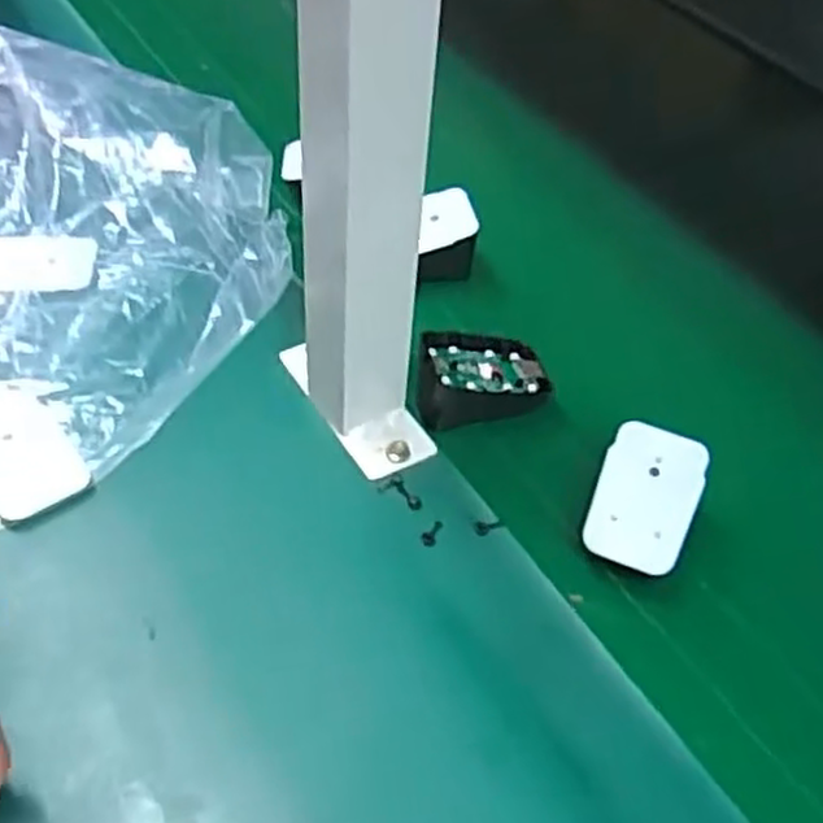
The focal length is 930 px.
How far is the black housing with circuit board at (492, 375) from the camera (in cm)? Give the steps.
Opposite edges: (415, 382), (551, 382)
Actual span ≈ 7.1 cm
Span in the image = 551 - 415 = 136 px
Depth = focal length * actual span / span in the image = 930 * 7.1 / 136 = 48.6 cm
